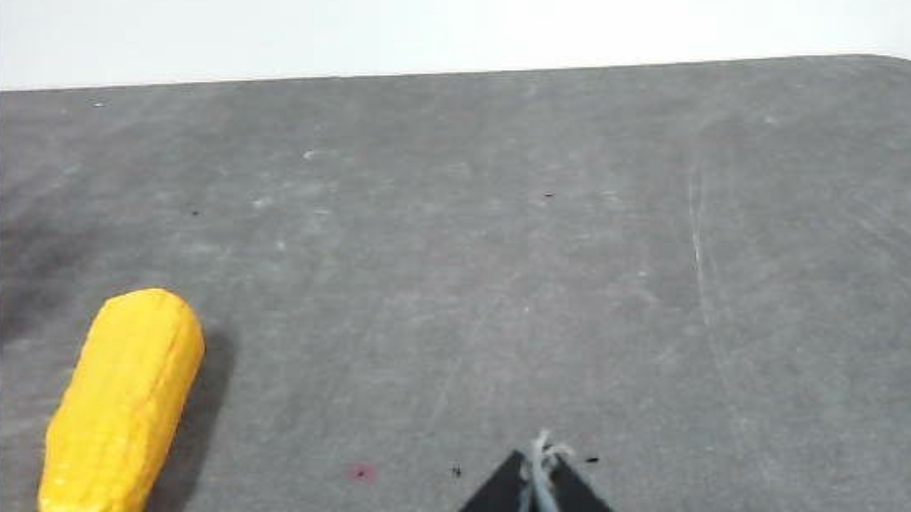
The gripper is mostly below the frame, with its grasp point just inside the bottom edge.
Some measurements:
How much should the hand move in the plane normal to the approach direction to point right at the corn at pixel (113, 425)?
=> 15.1 centimeters left, then 5.8 centimeters down
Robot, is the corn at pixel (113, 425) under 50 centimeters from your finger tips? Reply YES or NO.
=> YES
